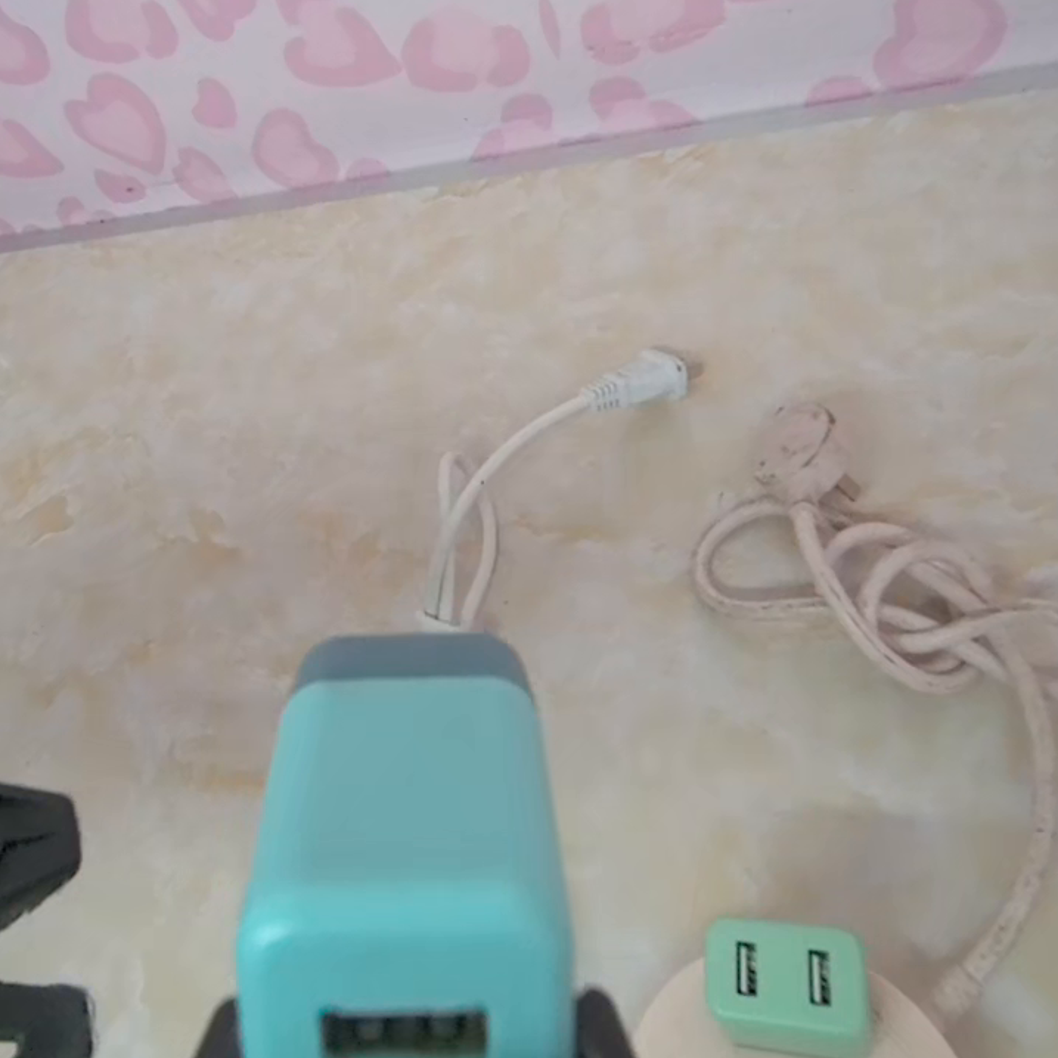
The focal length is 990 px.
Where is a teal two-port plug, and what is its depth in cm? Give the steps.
Location: (408, 899)
Edges: (238, 987), (573, 972)
Size in the image = √((573 − 238)² + (987 − 972)²) = 335 px
Physical size ≈ 2.5 cm
Depth = focal length × physical size ÷ size in the image = 990 × 2.5 ÷ 335 = 7.4 cm
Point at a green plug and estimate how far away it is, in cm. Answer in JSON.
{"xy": [782, 973], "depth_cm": 26.1}
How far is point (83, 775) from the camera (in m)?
0.475
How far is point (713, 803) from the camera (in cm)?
36.2
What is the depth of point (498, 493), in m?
0.469
